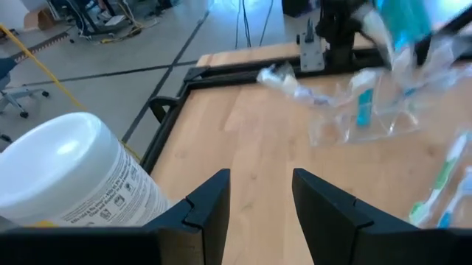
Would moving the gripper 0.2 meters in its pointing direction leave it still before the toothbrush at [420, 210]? nope
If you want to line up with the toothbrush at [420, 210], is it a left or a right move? right
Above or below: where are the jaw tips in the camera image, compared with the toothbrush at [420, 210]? above
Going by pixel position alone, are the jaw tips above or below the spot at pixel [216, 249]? above
